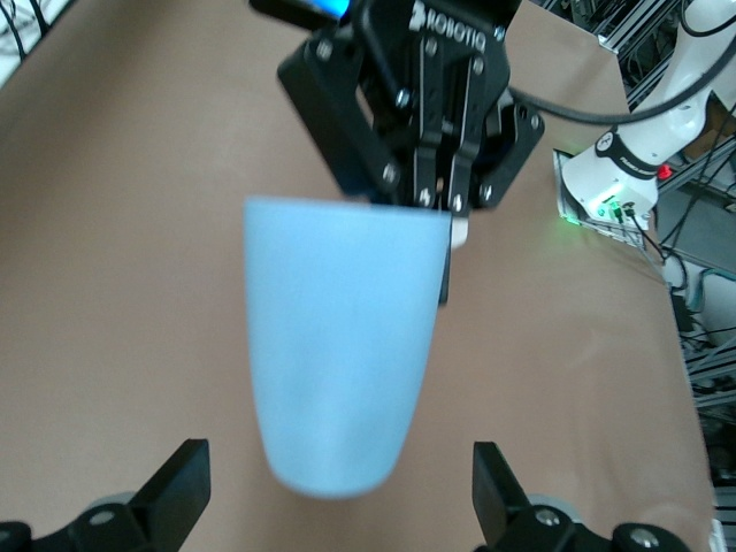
From the look of it, the cup at pixel (340, 358) is 161 mm from the camera.
The z-distance from the camera to pixel (280, 466) is 179 mm.
Looking through the camera, pixel (634, 290) is about 899 mm away.
The camera's distance to pixel (291, 123) comes out to 772 mm.
The cup at pixel (340, 358) lies at a distance from pixel (291, 123) of about 693 mm.
Relative to the camera, pixel (324, 135) sits at a depth of 206 mm.
Pixel (442, 328) appears at a camera distance of 693 mm.
